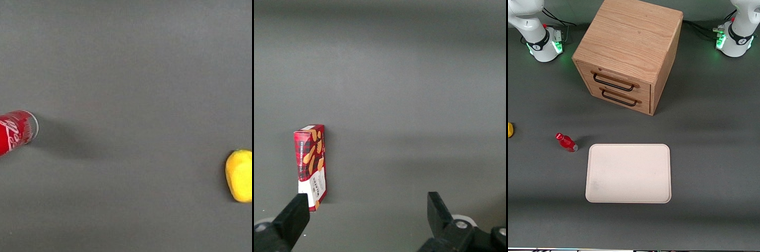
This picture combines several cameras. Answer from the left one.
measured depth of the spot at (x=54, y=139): 597 mm
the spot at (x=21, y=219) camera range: 618 mm
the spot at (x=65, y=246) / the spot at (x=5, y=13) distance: 373 mm
